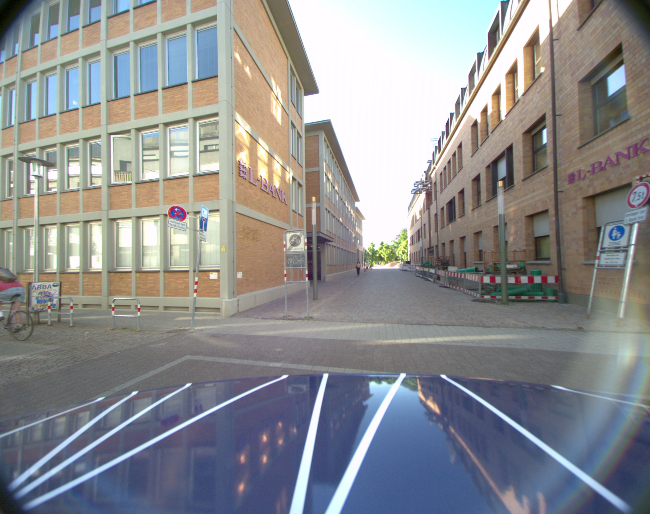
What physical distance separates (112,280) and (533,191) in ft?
56.1

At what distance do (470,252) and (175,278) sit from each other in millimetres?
18122

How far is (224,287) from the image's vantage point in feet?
23.7

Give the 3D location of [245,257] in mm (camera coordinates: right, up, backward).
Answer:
(-2978, 71, -8437)

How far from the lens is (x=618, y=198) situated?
6521 millimetres

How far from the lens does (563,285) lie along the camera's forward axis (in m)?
8.16

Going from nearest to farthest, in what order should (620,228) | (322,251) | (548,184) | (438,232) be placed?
(620,228)
(548,184)
(322,251)
(438,232)

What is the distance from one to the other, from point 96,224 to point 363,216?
51.7 metres

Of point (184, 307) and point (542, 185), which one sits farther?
point (542, 185)

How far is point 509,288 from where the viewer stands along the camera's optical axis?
9.04 m

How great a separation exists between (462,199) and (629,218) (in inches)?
583

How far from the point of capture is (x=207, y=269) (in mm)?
7659

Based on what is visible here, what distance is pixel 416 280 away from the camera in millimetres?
19348

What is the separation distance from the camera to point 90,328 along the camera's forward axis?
6.76 meters

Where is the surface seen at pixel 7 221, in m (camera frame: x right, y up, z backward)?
(-13.78, 1.64, -9.88)

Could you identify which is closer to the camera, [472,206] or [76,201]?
[76,201]

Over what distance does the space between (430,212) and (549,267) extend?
24197 mm

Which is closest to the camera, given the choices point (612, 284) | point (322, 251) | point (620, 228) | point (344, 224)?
point (620, 228)

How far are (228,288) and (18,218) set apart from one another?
34.7ft

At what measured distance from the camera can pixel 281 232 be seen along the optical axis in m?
11.5

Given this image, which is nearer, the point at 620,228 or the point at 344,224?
the point at 620,228

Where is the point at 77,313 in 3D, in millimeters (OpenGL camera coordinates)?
(-9521, -2042, -8726)

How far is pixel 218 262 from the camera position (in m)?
7.22
